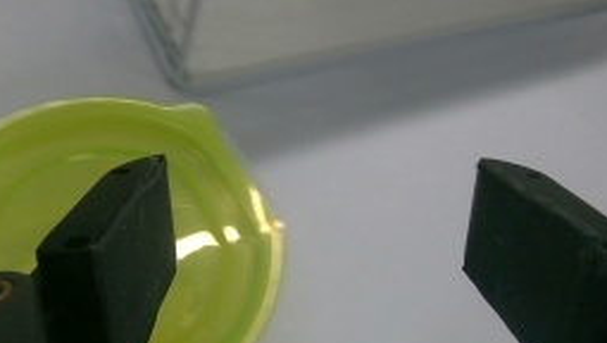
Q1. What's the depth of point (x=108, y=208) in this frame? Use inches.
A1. 3.3

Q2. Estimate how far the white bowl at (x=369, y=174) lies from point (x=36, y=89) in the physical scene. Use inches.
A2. no white bowl in this image

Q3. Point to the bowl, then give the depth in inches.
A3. (x=8, y=196), 6.6 inches

